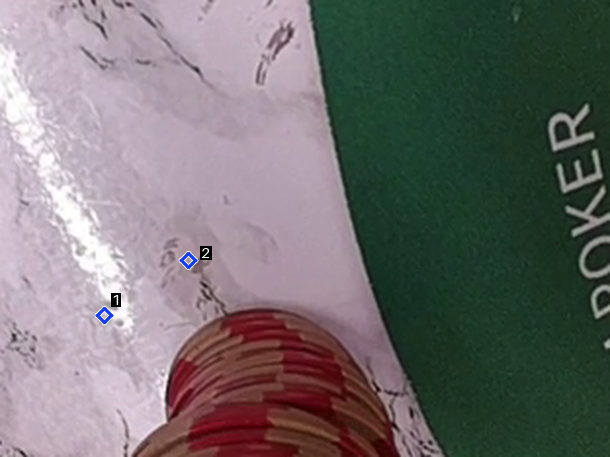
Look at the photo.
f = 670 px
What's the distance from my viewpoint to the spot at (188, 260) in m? 0.131 meters
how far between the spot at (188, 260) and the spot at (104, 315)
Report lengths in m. 0.021 meters
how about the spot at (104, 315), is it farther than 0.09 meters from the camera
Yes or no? Yes
